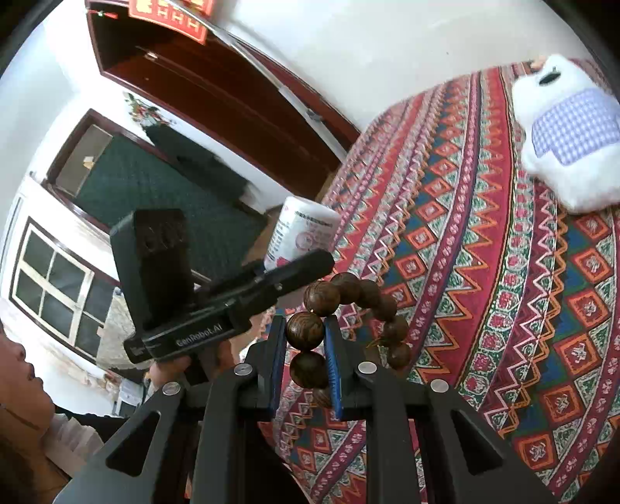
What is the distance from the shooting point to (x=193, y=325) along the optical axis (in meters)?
0.144

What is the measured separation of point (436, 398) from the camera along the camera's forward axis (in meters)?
0.061

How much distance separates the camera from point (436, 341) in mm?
198

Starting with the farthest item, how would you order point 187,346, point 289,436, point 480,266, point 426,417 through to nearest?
point 289,436
point 480,266
point 187,346
point 426,417

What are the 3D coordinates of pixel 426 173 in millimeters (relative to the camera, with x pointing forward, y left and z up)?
(297, -130, 115)

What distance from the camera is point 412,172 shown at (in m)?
0.321

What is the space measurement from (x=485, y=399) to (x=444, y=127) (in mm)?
321

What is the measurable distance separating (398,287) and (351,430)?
136 millimetres

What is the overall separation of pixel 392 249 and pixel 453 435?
25.0cm

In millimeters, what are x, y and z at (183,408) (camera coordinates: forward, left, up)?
(61, 34, -35)

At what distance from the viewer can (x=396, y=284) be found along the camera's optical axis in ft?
0.849

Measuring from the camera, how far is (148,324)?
0.499ft

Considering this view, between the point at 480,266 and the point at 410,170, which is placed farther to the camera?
the point at 410,170

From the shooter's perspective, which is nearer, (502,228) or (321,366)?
(321,366)

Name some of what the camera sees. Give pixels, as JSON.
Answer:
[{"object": "door", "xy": [217, 97]}, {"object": "wooden bead bracelet", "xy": [349, 310]}]

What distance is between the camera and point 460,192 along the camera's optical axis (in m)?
0.245

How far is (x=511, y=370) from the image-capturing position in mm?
141

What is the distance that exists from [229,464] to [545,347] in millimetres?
182
